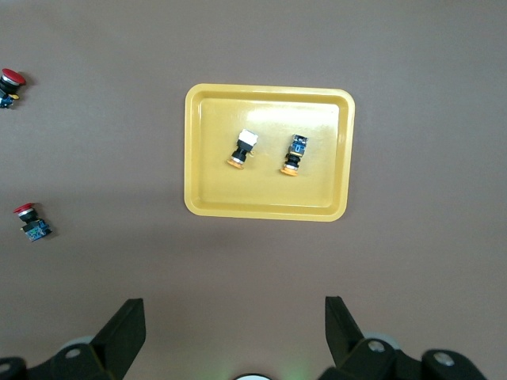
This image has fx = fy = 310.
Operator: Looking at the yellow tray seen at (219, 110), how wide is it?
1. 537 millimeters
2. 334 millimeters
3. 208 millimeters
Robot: 2.
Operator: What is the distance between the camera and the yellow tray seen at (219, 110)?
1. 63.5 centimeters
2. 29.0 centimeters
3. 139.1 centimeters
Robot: 1.
